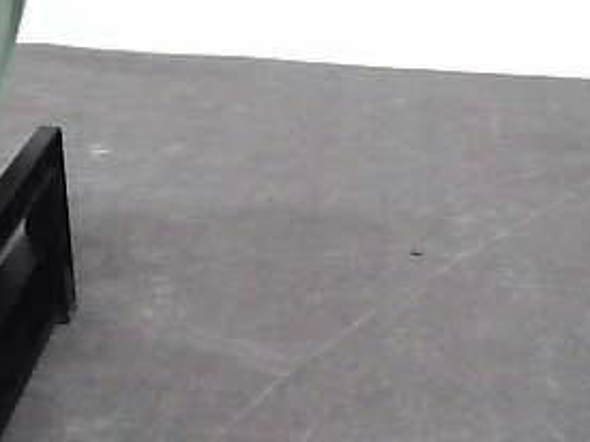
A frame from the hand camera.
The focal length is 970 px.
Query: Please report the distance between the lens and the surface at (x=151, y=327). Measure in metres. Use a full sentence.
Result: The surface at (x=151, y=327) has a depth from the camera of 0.386 m.
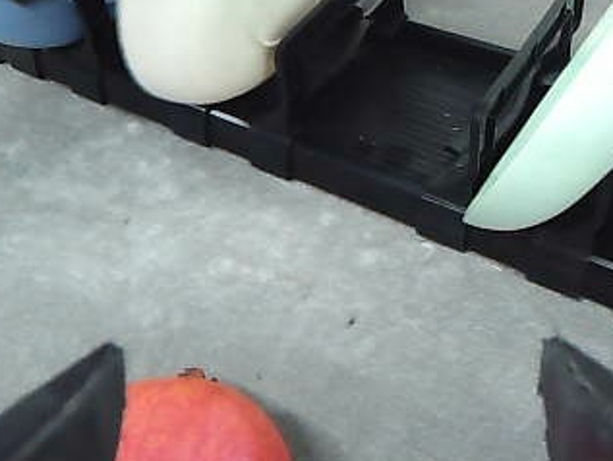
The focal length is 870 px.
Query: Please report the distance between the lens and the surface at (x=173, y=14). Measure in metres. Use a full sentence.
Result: The surface at (x=173, y=14) has a depth from the camera of 0.321 m.
